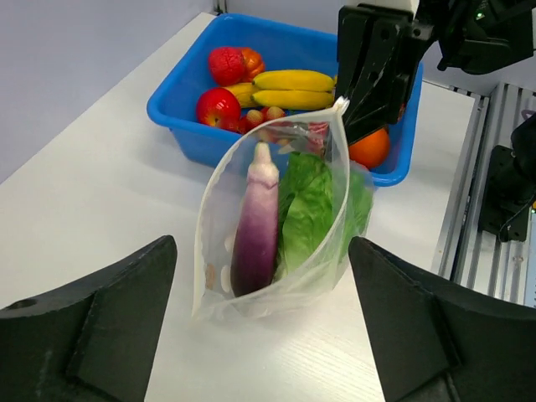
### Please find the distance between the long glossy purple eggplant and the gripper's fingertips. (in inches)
5.8

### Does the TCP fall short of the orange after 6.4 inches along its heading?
yes

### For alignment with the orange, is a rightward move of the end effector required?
yes

